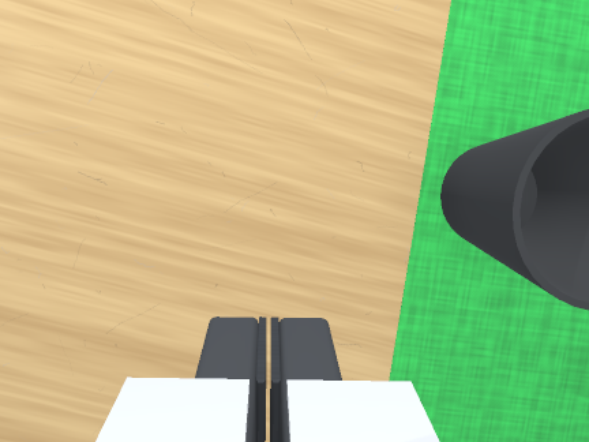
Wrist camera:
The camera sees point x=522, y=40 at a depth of 32.7 cm.
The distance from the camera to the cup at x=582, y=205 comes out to 30.0 cm.
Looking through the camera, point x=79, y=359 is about 31.0 cm away.
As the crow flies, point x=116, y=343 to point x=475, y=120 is 22.9 cm.
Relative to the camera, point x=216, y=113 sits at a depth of 30.8 cm.
